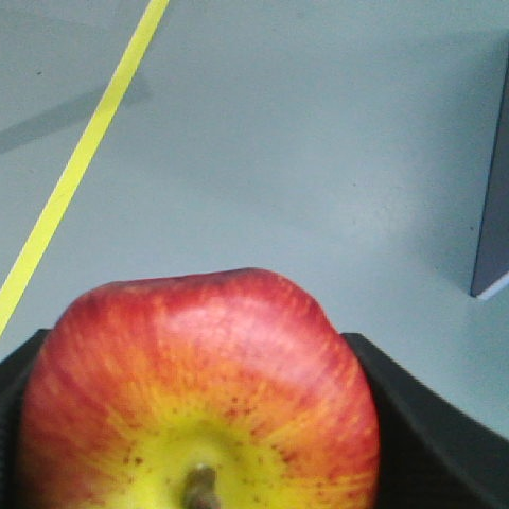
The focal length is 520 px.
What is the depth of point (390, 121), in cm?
130.3
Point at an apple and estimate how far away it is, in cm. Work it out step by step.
Location: (199, 391)
Edges: (25, 388), (368, 388)
Size in the image = 368 - 25 = 343 px
Actual size ≈ 6.1 cm
Depth = focal length * actual size / size in the image = 520 * 6.1 / 343 = 9.2 cm
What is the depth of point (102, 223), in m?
1.262
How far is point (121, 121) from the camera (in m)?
1.384
